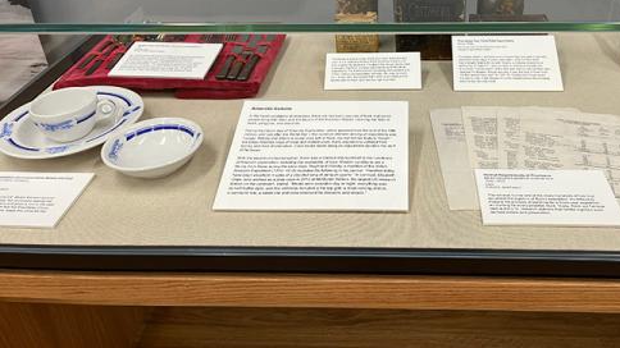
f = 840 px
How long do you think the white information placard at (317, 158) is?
20.4 centimeters
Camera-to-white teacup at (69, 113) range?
94.8 centimeters
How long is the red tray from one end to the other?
29.7 centimeters
